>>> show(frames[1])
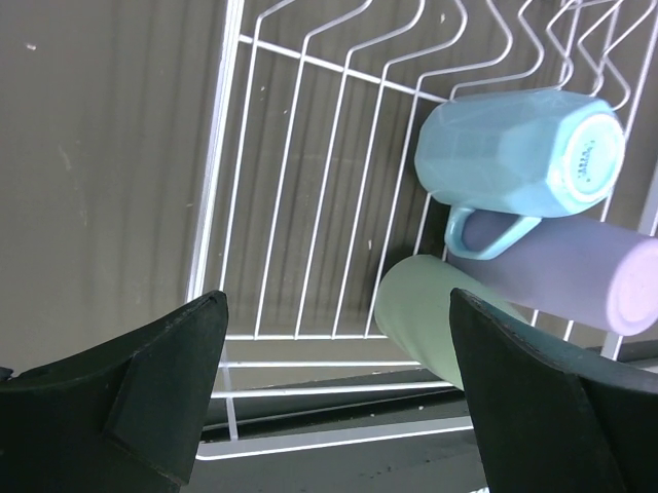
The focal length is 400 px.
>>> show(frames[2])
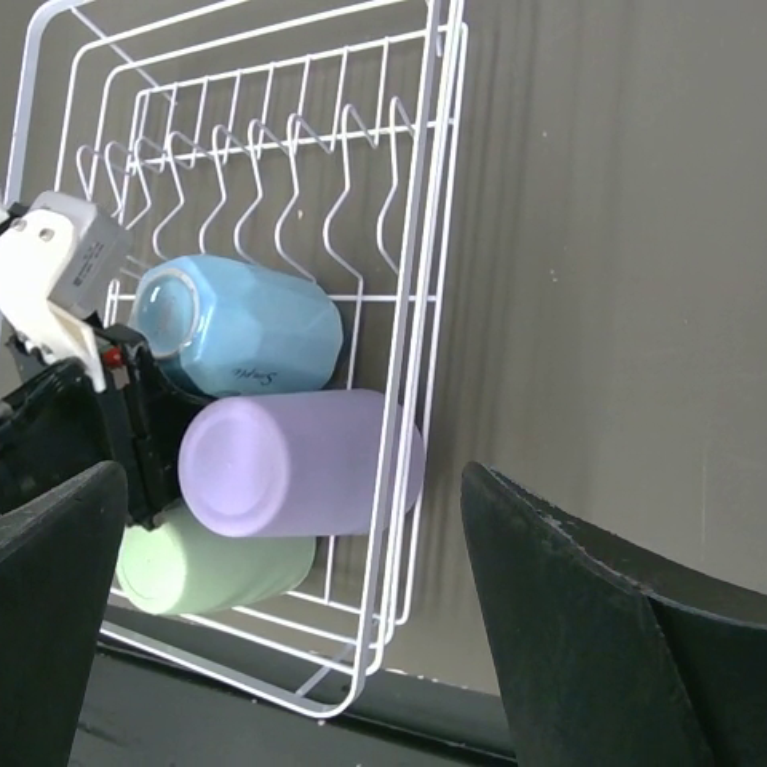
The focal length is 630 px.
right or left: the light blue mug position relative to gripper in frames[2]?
Left
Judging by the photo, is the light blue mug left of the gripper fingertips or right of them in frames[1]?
Right
